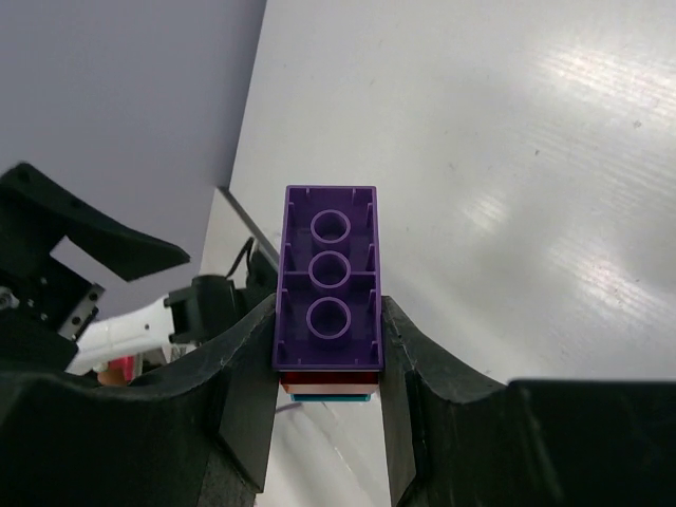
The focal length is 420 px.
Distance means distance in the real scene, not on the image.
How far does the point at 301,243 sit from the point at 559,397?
11.5cm

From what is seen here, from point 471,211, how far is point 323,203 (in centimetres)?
23.3

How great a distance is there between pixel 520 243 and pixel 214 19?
0.575 m

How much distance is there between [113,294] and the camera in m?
0.787

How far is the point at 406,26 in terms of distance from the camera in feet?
1.299

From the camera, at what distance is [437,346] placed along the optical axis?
9.5 cm

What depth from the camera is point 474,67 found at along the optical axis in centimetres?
33.9

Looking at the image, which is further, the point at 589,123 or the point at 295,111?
the point at 295,111

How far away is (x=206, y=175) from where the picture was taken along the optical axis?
2.500ft

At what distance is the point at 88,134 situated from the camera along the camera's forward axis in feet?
2.040

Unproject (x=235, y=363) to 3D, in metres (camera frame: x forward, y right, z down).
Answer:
(0.084, -0.023, 0.023)

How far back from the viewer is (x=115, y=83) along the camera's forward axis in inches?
23.84

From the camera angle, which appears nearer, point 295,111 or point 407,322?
point 407,322

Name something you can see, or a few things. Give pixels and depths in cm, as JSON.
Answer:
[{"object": "purple brick", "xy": [327, 277], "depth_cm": 13.6}]

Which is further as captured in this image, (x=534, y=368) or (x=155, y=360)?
(x=155, y=360)

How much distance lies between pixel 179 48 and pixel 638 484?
73.2cm

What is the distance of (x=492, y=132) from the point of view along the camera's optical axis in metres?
0.330

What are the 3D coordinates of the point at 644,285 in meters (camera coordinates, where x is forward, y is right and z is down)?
(0.253, 0.185, 0.021)
